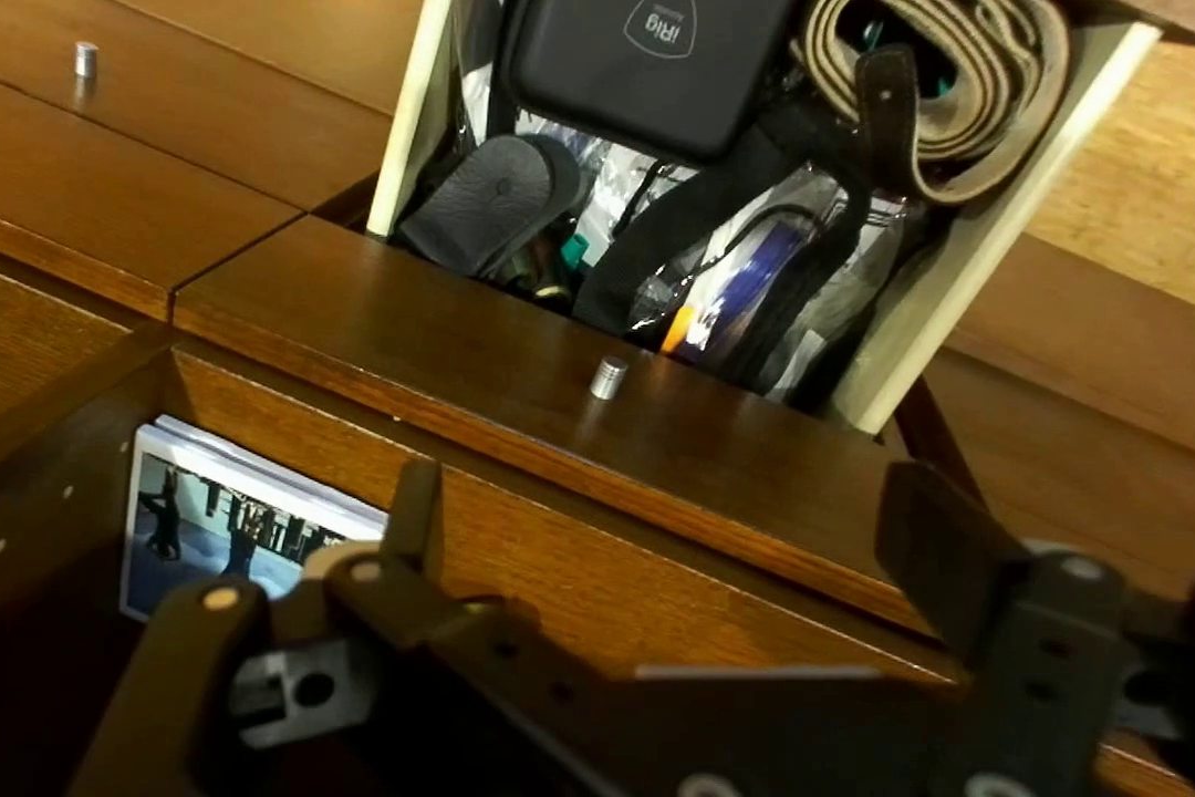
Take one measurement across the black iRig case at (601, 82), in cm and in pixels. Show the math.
Physical size ≈ 12.1 cm
Edges: (502, 82), (761, 82)
Size in pixels = 761 − 502 = 259 px
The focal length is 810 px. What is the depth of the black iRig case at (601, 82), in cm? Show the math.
Distance = focal length × physical size / size in pixels = 810 × 12.1 / 259 = 37.8 cm
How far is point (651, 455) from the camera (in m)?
0.33
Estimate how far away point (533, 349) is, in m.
0.38
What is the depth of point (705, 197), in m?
0.41
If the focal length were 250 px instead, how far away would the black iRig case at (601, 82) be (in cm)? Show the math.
Distance = focal length × physical size / size in pixels = 250 × 12.1 / 259 = 11.7 cm
